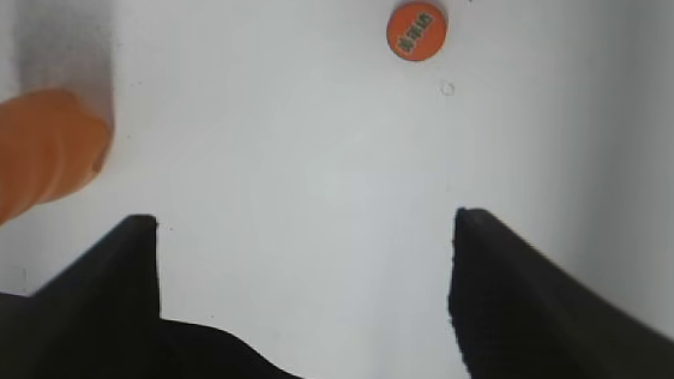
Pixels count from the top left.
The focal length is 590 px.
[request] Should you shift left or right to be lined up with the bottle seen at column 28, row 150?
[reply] left
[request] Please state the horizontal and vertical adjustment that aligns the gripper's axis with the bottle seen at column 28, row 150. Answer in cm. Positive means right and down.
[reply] (-12.6, 4.8)
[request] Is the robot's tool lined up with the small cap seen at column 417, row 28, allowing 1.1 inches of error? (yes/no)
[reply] No
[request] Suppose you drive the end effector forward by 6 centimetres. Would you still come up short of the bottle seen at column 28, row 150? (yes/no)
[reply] Yes
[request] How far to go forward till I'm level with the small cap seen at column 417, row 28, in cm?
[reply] 16.5
